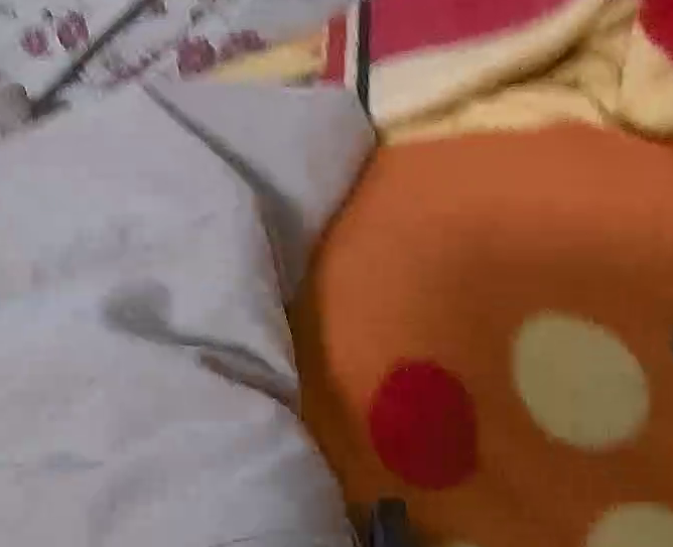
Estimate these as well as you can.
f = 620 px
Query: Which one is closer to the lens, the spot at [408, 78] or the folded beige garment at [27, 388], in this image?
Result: the folded beige garment at [27, 388]
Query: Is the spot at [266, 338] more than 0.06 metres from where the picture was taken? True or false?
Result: true
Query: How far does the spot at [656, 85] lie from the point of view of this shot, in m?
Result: about 0.180 metres
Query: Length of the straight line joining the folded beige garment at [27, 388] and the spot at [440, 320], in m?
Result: about 0.106 metres
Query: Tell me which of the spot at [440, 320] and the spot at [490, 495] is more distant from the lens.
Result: the spot at [440, 320]
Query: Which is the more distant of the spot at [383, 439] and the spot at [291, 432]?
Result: the spot at [383, 439]
